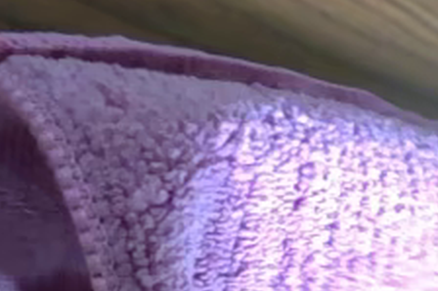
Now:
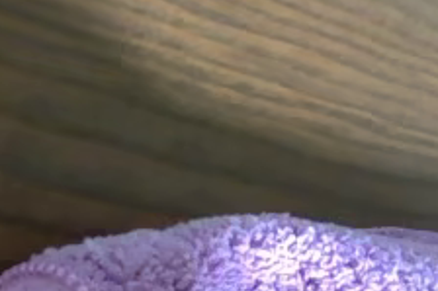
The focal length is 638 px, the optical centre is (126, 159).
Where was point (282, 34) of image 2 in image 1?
out of view
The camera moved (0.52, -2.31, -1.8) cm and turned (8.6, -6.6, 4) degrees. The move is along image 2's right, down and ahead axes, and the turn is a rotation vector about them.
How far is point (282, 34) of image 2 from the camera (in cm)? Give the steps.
Match in image 1: out of view, so can't triangulate
Depth by eye ≈ 18.6 cm
